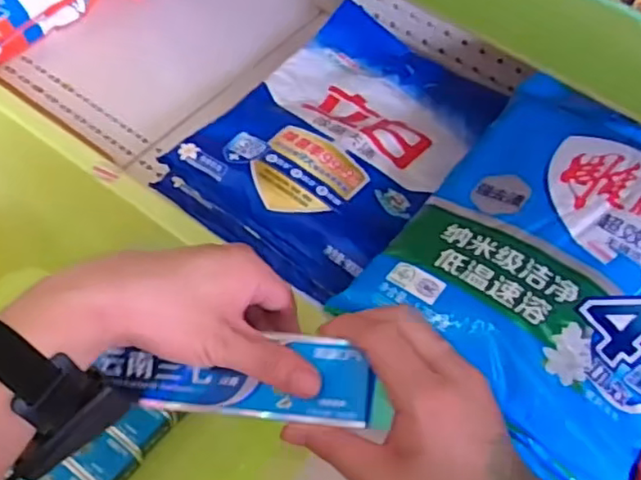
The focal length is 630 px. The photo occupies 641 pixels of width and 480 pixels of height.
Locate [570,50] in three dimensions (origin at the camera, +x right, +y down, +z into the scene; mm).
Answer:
(329, -242, 906)

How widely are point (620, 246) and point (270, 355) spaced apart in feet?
1.112

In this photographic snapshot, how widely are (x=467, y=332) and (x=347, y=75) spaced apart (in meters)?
0.376

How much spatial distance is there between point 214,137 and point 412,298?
0.268m

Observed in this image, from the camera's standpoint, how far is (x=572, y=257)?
52.3 cm

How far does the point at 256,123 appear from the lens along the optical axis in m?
0.664

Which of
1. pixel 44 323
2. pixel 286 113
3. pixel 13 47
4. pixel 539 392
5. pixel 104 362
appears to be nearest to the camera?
pixel 44 323

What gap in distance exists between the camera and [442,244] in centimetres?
54.1

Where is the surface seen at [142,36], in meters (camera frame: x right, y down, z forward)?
(-0.239, -0.262, 0.869)

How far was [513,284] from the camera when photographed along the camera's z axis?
511 millimetres

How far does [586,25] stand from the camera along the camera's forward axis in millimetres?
887

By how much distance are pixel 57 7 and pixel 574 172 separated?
62.0 cm

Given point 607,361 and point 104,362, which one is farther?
point 607,361

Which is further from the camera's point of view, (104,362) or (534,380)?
(534,380)

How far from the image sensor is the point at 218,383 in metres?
0.361

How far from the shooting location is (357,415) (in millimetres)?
341

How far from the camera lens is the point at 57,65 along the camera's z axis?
0.792 m

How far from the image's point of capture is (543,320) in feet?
1.621

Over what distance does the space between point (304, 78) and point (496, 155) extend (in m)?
0.249

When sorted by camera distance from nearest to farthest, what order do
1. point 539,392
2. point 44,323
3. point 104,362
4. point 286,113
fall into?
point 44,323 → point 104,362 → point 539,392 → point 286,113

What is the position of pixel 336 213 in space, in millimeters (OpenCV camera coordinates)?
(14, -21, 604)

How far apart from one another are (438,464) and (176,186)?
0.441 metres

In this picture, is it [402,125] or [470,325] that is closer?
[470,325]
